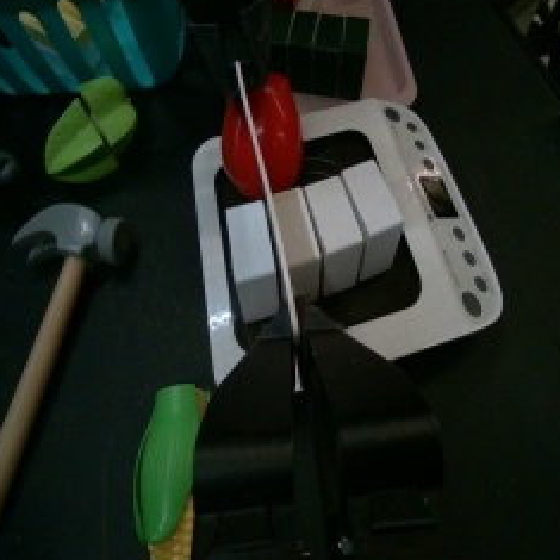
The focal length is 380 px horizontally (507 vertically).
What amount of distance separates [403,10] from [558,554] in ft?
1.183

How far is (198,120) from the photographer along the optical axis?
0.315 meters

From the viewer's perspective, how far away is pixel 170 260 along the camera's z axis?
0.265 meters

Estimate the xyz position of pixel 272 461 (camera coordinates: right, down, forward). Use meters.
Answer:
(-0.001, 0.026, 0.072)

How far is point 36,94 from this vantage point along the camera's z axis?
327 millimetres

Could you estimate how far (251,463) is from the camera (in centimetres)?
7.2

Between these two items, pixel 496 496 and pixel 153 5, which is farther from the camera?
pixel 153 5

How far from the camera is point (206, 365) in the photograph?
0.772 feet

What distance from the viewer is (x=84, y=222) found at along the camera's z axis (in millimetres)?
253

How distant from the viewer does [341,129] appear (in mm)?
267

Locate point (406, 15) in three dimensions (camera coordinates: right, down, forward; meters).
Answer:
(0.127, -0.199, 0.365)

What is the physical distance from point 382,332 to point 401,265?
0.146 ft

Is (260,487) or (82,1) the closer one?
(260,487)

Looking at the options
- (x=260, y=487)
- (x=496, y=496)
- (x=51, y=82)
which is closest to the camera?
(x=260, y=487)

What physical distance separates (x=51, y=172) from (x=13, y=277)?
62 mm

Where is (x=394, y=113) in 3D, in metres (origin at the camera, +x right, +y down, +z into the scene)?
(0.087, -0.095, 0.280)

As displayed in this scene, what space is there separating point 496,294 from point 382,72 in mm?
187

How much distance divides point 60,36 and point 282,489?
31.3 centimetres

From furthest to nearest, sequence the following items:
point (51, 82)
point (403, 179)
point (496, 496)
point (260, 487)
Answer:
1. point (51, 82)
2. point (403, 179)
3. point (496, 496)
4. point (260, 487)

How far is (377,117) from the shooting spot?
268 millimetres

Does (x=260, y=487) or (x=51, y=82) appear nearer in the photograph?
(x=260, y=487)

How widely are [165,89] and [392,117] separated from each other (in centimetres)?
19.6

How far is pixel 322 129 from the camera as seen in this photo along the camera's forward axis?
268 millimetres
